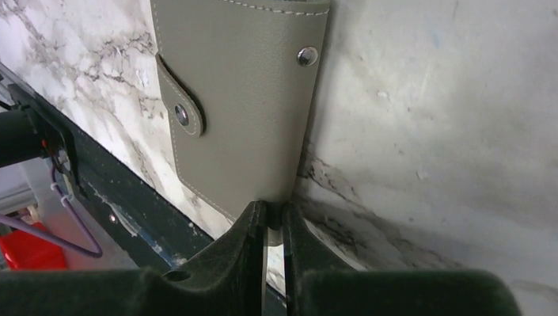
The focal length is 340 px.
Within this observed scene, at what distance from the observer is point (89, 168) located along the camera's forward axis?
14.51 inches

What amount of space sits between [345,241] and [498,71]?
8.5 cm

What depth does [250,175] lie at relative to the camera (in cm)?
14.7

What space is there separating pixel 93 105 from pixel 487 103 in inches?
11.67

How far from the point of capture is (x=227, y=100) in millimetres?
137

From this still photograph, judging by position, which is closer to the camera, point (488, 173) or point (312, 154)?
point (488, 173)

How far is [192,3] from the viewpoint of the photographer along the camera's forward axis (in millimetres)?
129

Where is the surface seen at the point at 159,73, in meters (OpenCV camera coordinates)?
(-0.056, -0.040, 0.163)

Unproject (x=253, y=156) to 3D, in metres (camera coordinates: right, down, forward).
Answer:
(-0.010, -0.001, 0.140)

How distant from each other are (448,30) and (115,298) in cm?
9.4

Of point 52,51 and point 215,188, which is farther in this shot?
point 52,51

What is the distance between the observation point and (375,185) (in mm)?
121

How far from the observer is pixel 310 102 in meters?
0.125

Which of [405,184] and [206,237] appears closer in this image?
[405,184]

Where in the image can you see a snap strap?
[180,108]

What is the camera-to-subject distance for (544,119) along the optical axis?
0.080 meters

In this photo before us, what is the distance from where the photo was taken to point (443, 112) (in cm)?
9.6

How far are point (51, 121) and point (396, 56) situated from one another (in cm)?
41.3
